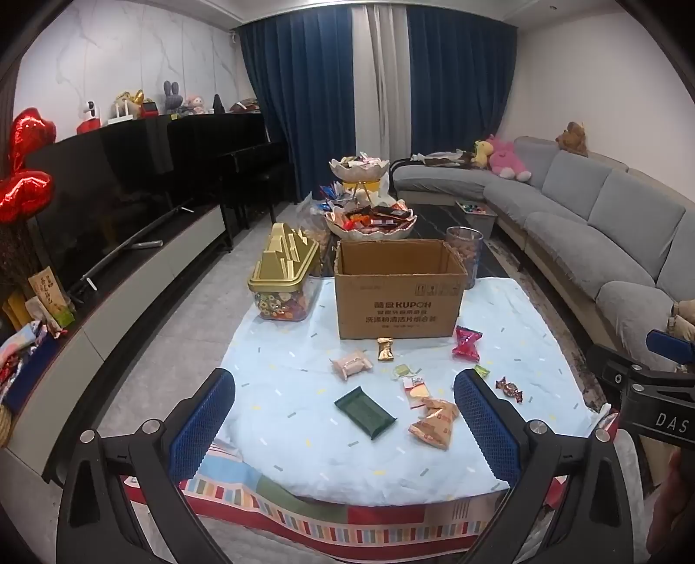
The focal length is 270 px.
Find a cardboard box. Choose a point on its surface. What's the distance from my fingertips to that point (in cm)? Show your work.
Where the fingertips would meet: at (343, 364), depth ≈ 13.1 cm
Cardboard box: at (394, 288), depth ≈ 45.4 cm
Ahead = object depth − fingertip depth = 45.4 − 13.1 = 32.3 cm
Right of the fingertips ≈ 8.7 cm
Down from the fingertips ≈ -4.5 cm
Distance = √(ahead² + right² + down²) = √(32.3² + 8.7² + (-4.5)²) = 33.8 cm
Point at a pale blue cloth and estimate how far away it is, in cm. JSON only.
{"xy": [286, 425], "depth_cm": 38.3}
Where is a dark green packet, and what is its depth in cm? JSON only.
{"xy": [355, 404], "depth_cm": 40.4}
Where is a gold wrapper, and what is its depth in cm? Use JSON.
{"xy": [433, 429], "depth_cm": 33.6}
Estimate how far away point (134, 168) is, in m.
1.114
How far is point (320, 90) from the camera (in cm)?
216.5
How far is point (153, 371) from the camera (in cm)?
98.4
